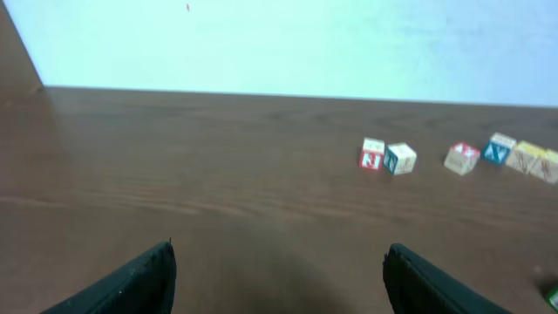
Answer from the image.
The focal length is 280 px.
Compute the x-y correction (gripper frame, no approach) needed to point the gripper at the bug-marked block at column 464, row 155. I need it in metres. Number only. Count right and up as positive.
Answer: (0.258, -0.099)
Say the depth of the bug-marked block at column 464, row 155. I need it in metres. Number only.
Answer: 0.394
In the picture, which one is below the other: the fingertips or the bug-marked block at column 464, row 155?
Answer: the fingertips
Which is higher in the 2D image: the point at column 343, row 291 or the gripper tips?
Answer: the gripper tips
